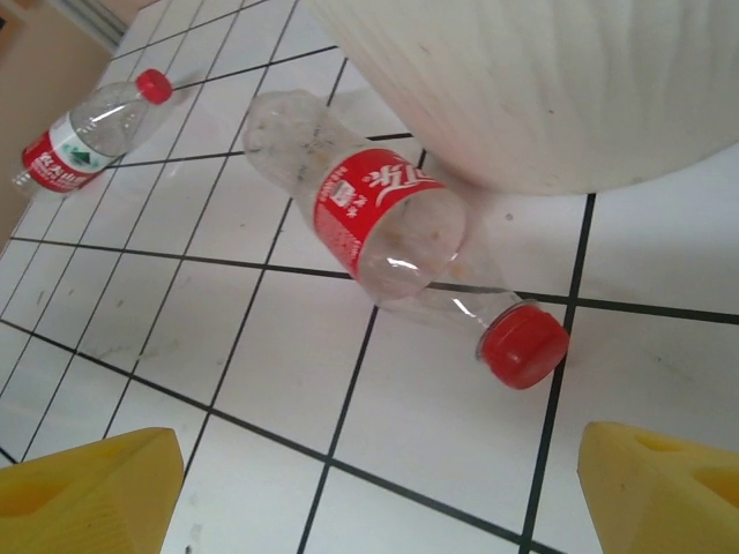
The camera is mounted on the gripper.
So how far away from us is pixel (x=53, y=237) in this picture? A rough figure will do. Close to 531 mm.
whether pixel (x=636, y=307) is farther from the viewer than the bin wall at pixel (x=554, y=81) Yes.
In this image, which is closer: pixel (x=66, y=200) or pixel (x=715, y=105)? Pixel (x=715, y=105) is the nearer one.
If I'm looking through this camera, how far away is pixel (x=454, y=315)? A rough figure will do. Looks like 223 mm.
